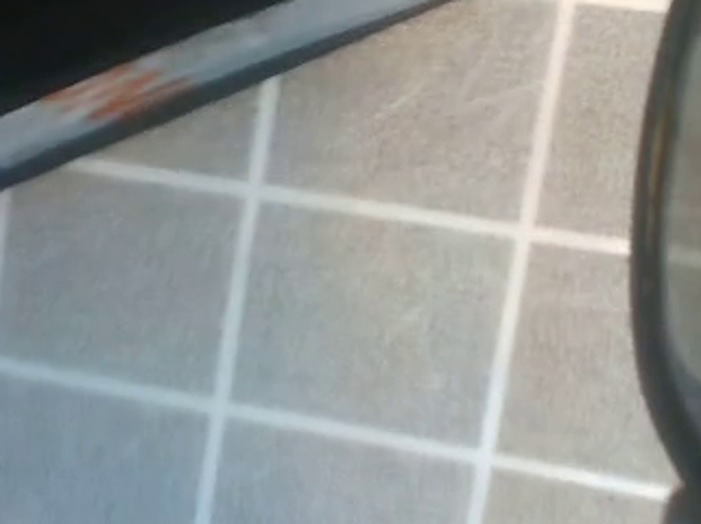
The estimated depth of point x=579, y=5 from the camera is 22.8 cm.
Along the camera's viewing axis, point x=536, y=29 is 23.0 cm out.
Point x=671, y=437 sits 22.1 cm from the camera.
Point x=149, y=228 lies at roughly 24.4 cm from the camera.
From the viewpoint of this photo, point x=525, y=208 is 23.0 cm away.
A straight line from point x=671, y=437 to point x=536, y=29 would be 7.2 cm long.
